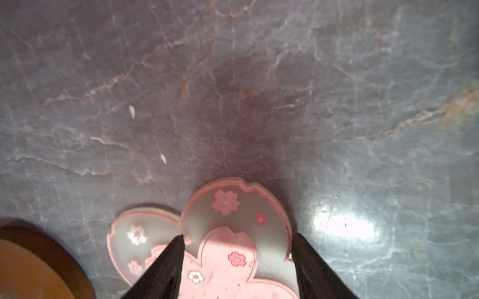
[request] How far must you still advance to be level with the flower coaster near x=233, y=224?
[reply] 6 millimeters
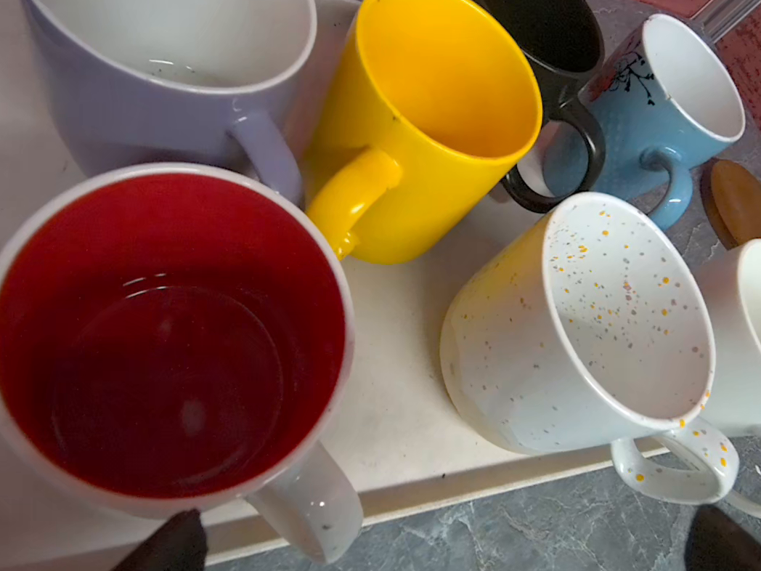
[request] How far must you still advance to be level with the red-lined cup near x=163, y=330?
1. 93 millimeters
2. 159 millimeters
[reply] 1
